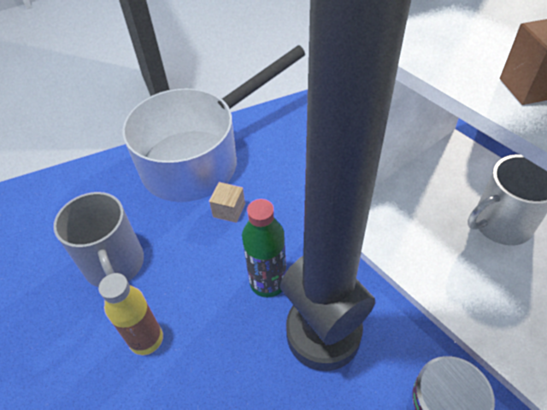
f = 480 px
What's the distance from my viewpoint to the bottle at x=131, y=314?
around 54 cm
Give me the range from the camera to point x=413, y=357.
around 60 cm
Checking: how far is the mug at x=509, y=210 from the cube at x=227, y=202?
around 39 cm
Depth to the cube at x=227, y=202, please.
around 72 cm
